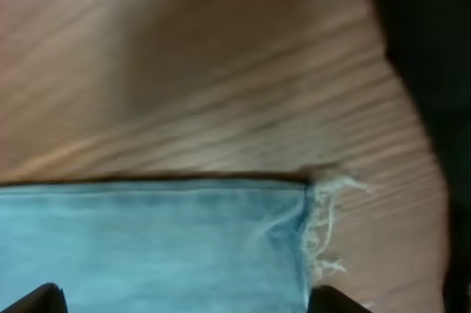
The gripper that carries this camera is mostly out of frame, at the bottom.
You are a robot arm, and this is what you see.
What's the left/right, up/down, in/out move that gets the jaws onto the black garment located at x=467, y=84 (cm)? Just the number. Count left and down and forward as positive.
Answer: -9.9, -4.7, 5.6
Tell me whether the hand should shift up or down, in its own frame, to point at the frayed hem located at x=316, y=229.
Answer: down
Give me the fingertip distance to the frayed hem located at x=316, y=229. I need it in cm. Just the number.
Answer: 12.6
